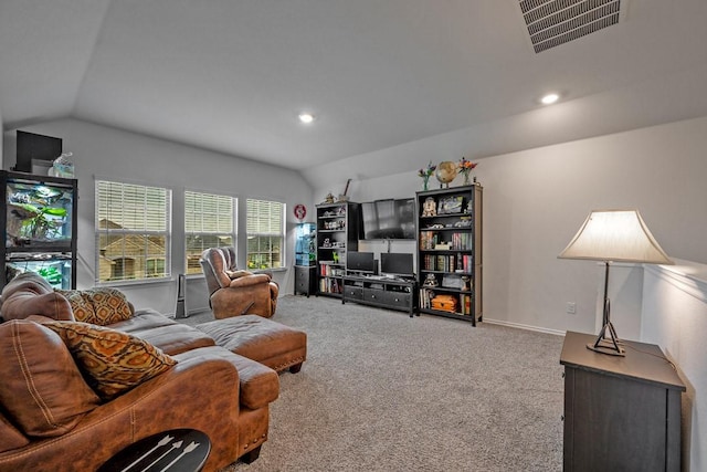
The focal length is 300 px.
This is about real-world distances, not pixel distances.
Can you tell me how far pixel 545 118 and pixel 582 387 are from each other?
329 centimetres

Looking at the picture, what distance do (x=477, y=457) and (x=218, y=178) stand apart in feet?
16.9

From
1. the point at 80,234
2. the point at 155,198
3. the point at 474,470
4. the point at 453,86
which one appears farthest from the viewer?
the point at 155,198

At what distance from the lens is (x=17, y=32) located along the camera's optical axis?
2.00 m

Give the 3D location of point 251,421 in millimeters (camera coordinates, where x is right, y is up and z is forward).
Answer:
(-535, -972, 1590)

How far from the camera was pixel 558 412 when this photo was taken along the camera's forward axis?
2.06m

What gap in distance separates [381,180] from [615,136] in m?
3.31

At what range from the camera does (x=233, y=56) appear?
2557mm

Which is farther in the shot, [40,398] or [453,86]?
[453,86]

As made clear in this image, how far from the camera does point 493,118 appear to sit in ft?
12.2

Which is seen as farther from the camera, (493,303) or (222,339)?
(493,303)

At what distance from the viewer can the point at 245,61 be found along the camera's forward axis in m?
2.62

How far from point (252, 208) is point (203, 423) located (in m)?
4.78

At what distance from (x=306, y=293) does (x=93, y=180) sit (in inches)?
149

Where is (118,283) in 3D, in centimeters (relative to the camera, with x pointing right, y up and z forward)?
(-321, -65, 416)

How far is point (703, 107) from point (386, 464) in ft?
14.1

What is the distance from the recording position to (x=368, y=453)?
1681 millimetres

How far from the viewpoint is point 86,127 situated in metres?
3.94

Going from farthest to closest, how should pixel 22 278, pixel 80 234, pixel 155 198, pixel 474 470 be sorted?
pixel 155 198 → pixel 80 234 → pixel 22 278 → pixel 474 470

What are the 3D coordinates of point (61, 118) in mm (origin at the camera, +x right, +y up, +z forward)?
(-3621, 1451, 3762)

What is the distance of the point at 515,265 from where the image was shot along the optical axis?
4184 mm

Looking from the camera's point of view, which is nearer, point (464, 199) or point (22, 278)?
point (22, 278)

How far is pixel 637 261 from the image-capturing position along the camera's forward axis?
4.37 feet
